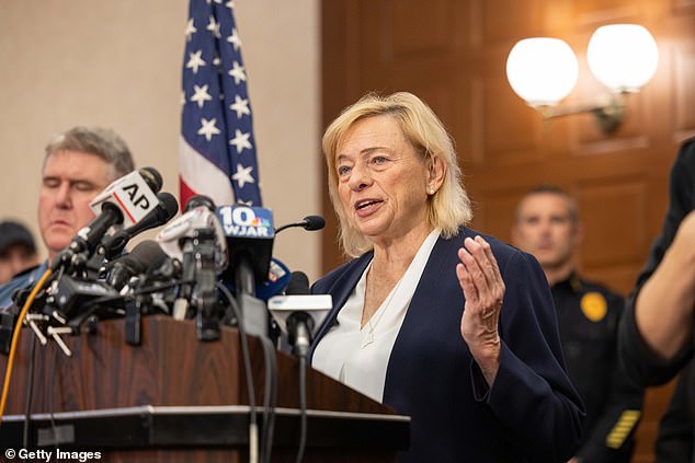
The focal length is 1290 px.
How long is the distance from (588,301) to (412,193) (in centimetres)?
259

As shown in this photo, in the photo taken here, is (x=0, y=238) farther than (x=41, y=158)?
No

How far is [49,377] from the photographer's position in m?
2.41

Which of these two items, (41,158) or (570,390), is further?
(41,158)

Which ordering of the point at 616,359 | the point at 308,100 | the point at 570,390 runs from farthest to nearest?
1. the point at 308,100
2. the point at 616,359
3. the point at 570,390

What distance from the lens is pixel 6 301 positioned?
4.42m

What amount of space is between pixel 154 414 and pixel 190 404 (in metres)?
0.06

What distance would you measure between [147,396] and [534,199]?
13.5 ft

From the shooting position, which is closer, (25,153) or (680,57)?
(680,57)

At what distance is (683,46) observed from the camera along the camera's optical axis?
22.1 feet

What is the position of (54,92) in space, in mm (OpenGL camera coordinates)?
(-2064, 980, -9055)

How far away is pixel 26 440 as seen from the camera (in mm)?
2406

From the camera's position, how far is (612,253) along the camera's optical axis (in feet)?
22.7

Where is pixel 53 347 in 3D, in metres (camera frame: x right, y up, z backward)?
(-0.55, -0.22, -2.42)

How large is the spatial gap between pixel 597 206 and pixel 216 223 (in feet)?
16.2

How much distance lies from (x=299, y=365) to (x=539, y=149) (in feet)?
16.6

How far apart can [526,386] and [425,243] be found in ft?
2.18

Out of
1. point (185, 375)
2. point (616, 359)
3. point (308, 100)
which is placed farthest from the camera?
point (308, 100)

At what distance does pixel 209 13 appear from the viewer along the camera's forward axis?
4992mm

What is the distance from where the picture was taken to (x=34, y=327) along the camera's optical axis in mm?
2445

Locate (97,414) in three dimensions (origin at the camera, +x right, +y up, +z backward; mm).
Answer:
(-437, -320, -2246)

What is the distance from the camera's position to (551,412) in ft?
9.82

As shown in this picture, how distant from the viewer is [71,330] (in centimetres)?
236
